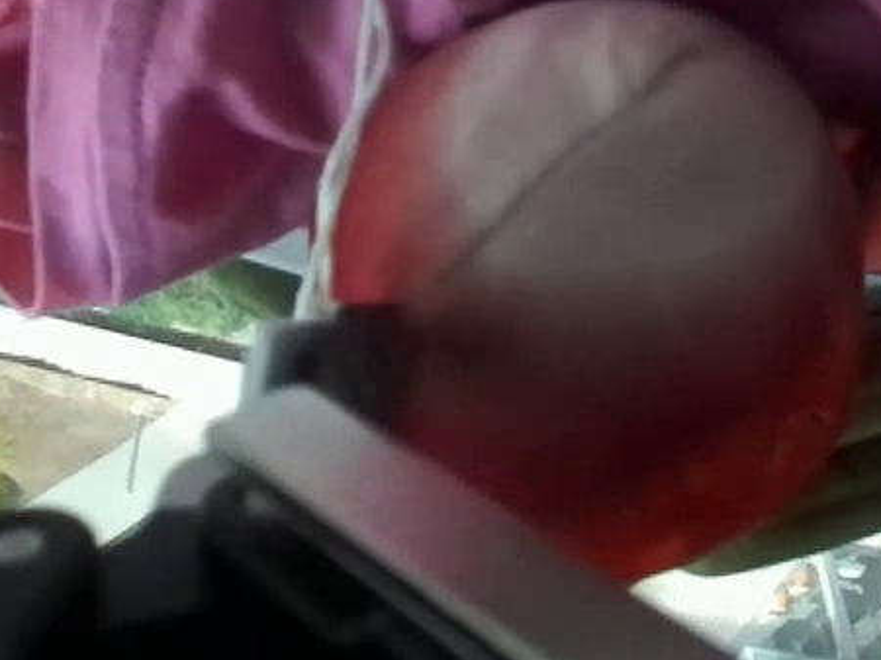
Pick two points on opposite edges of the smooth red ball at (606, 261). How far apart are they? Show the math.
True size ~ 7.1 cm
Edges: (380, 111), (844, 420)
Apparent size = sqrt((844 - 380)**2 + (420 - 111)**2) = 557 px
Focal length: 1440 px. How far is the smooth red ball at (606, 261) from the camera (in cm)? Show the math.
Depth = focal length * true size / apparent size = 1440 * 7.1 / 557 = 18.4 cm
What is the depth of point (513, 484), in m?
0.164
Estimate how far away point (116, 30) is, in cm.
19.2
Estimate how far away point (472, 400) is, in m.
0.163
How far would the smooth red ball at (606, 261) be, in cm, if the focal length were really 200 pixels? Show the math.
Depth = focal length * true size / apparent size = 200 * 7.1 / 557 = 2.5 cm
